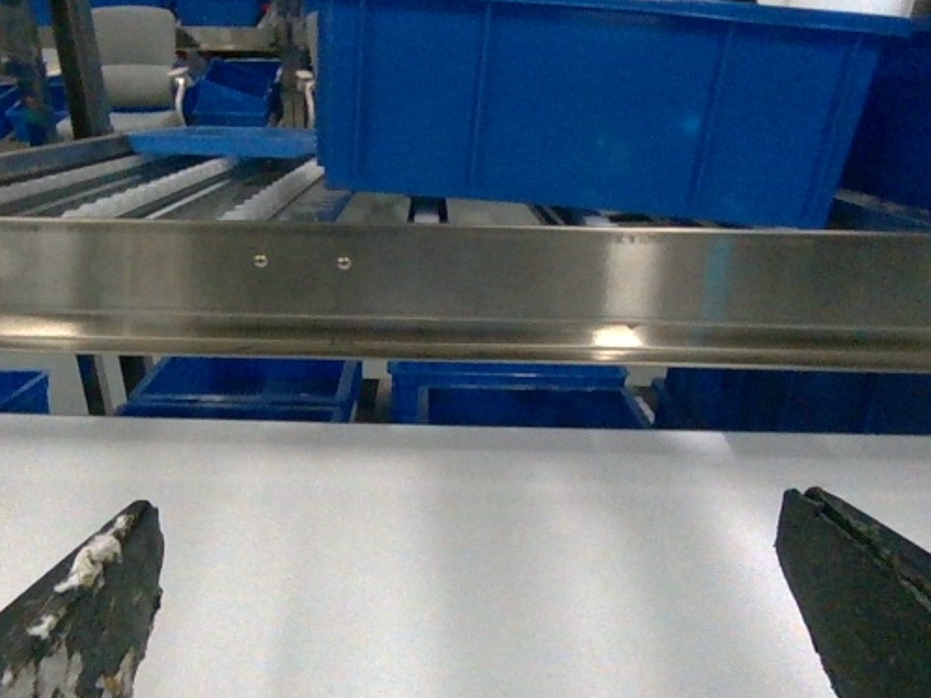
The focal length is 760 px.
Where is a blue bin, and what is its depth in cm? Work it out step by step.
Pixel: (491, 127)
Endpoints: (318, 75), (855, 123)
Size in pixels = sqrt((855 - 318)^2 + (123 - 75)^2) = 539 px
True size ≈ 43.5 cm
Depth = focal length * true size / size in pixels = 760 * 43.5 / 539 = 61.3 cm
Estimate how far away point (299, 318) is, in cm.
52.8
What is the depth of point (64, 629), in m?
0.075
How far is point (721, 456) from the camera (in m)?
0.583
